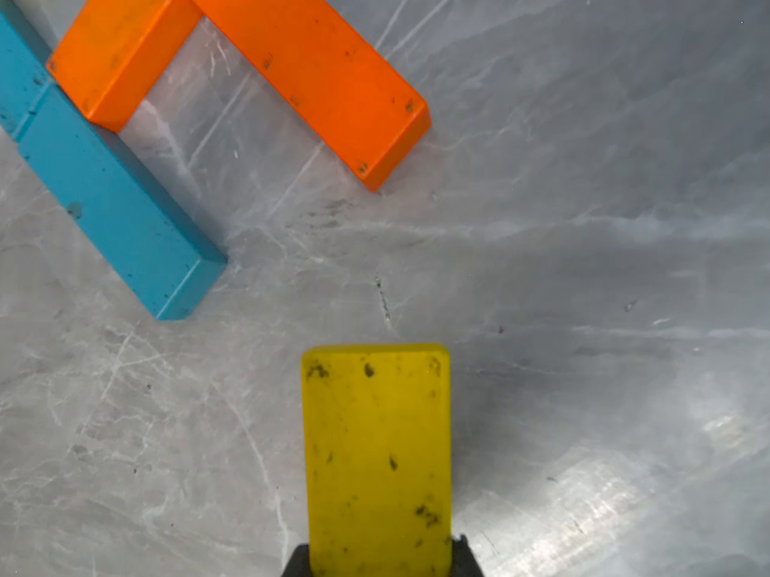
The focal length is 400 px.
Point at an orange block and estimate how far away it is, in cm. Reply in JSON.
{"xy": [320, 65], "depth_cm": 12.9}
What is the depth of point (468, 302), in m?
0.14
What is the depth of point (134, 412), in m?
0.17
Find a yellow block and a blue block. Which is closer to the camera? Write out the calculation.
Yellow block: at (376, 392), depth ≈ 7.9 cm
Blue block: at (168, 262), depth ≈ 14.4 cm
Depths: 7.9 < 14.4
Closer: yellow block
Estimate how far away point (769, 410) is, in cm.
11.7
